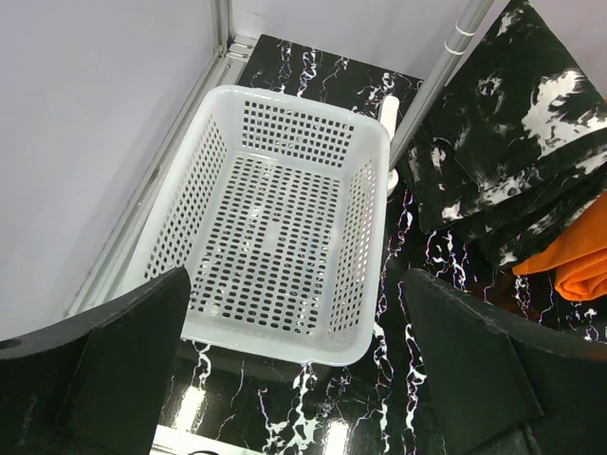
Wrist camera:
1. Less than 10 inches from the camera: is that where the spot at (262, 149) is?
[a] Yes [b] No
[b] No
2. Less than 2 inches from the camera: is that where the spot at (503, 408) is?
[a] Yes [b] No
[b] No
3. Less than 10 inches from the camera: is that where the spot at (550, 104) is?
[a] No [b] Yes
[a] No
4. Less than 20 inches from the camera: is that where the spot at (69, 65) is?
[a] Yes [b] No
[a] Yes
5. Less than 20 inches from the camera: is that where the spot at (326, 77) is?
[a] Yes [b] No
[b] No
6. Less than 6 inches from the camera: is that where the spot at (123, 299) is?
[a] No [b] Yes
[b] Yes
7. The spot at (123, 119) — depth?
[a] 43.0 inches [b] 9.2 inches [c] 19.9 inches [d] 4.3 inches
[c] 19.9 inches
